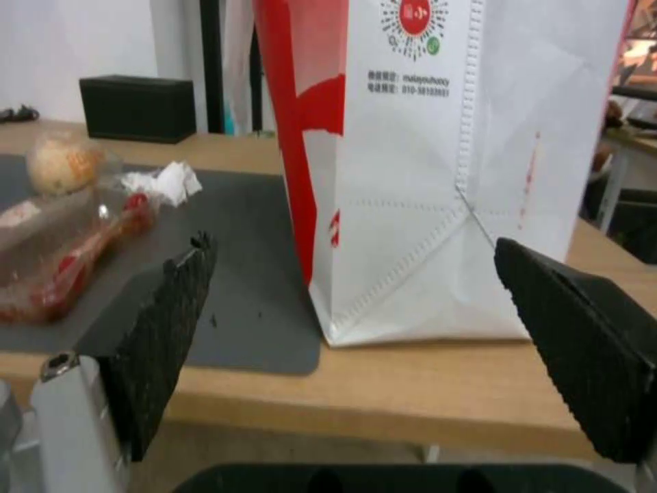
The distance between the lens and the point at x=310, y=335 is 31.4 cm.
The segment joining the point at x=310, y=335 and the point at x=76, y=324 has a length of 20.7 cm.
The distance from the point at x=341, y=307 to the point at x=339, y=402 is 5.8 cm.
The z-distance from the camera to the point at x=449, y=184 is 25.5 cm.
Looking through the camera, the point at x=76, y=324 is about 29.4 cm away.
